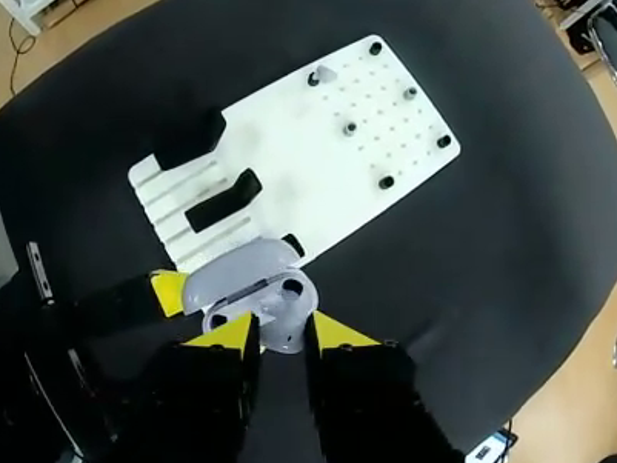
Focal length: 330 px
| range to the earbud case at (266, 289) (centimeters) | 12.0 |
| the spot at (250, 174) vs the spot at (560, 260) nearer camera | spot at (250, 174) |
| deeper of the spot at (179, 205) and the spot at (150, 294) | spot at (179, 205) |
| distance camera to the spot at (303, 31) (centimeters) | 30.0 |
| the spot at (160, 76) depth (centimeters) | 28.1 |
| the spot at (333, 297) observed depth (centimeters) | 29.0 |
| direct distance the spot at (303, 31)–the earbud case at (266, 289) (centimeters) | 29.5 |
